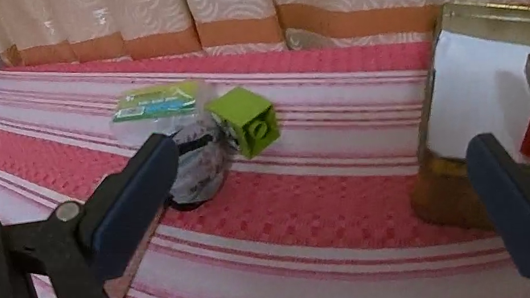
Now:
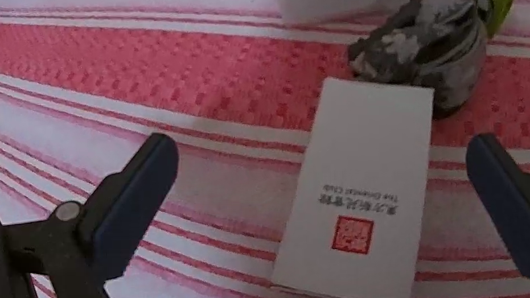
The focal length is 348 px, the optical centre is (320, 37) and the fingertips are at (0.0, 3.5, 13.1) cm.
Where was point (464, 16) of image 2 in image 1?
[197, 142]
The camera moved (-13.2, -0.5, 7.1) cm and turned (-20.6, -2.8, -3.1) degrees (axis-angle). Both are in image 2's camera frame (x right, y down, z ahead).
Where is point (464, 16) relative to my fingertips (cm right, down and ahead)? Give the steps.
Match in image 1: (197, 142)
Lens distortion: too large to triangulate
Depth ≈ 14.2 cm
Right of the camera ≈ 6.2 cm
Down from the camera ≈ -0.9 cm
From the fingertips = (right, down, depth) - fingertips = (6.2, -0.9, 14.2) - (0.0, 3.5, 13.1) = (6.2, -4.4, 1.1) cm
Between the fingers? no
